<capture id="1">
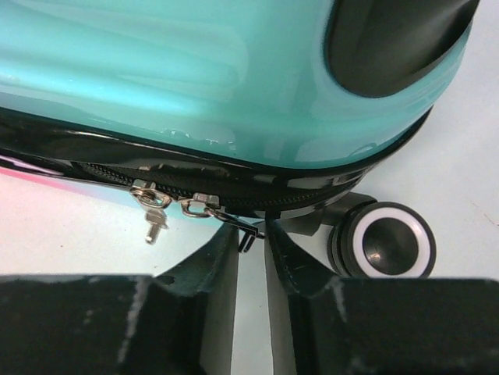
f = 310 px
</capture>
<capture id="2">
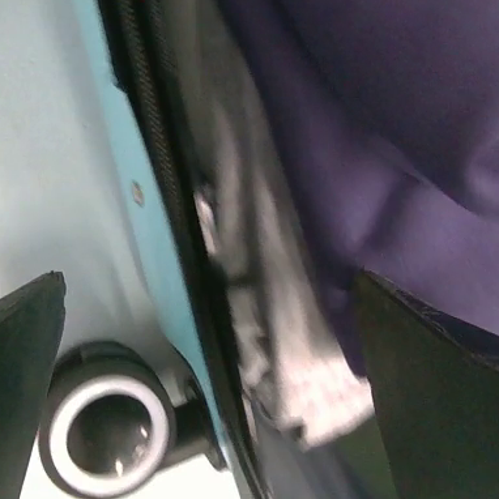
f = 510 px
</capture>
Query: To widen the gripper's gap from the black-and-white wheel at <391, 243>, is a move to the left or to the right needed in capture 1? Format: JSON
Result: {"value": "left"}
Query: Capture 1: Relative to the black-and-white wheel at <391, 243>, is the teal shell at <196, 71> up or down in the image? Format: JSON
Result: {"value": "up"}
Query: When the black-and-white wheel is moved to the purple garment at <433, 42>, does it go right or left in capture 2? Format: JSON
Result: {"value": "right"}
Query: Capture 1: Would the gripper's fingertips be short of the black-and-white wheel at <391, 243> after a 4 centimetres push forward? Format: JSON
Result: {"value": false}
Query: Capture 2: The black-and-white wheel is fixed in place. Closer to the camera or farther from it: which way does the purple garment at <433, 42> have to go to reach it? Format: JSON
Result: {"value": "farther"}
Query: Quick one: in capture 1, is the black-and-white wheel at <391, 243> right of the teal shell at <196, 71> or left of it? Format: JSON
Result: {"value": "right"}
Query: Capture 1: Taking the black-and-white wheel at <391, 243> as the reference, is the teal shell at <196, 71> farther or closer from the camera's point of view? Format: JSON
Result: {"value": "closer"}
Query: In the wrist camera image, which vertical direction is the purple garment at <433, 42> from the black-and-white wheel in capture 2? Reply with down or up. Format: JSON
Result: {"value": "up"}
